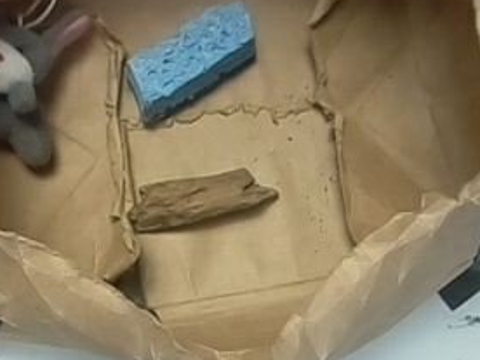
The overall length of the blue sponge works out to 6.6 cm.
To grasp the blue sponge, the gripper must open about 3.1 cm.
